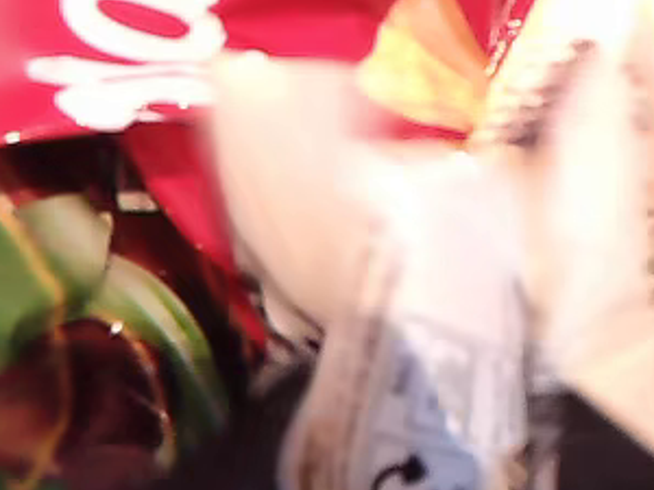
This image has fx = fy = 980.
How far away does pixel 380,390 sit from the point where this was shot? Tell me briefly.

0.108 m, roughly.

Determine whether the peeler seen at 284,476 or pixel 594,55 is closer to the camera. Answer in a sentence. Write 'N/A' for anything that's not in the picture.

N/A

